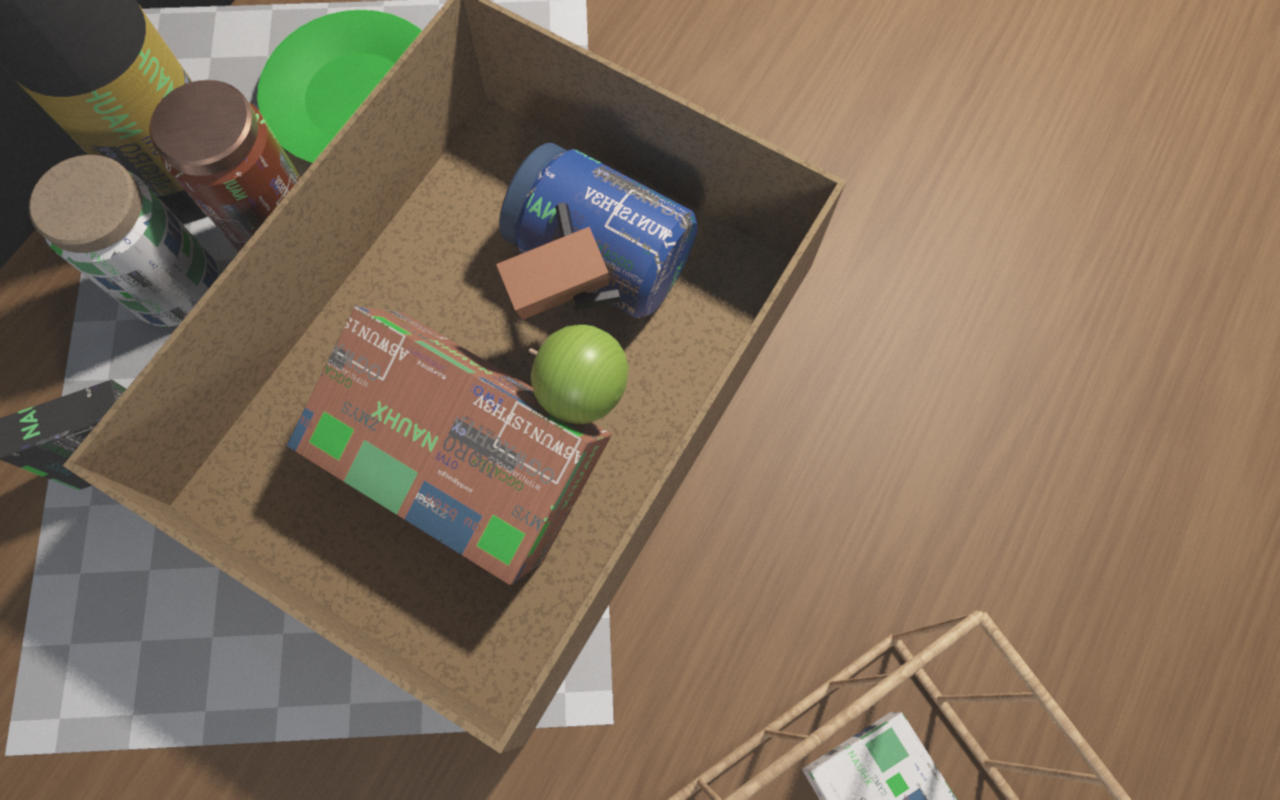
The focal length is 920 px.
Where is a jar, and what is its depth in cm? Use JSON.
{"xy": [122, 238], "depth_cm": 58.0}
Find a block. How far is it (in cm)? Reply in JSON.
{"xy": [554, 273], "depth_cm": 56.7}
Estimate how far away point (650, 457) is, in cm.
65.2
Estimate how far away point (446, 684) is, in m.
0.602
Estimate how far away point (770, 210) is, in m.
0.660
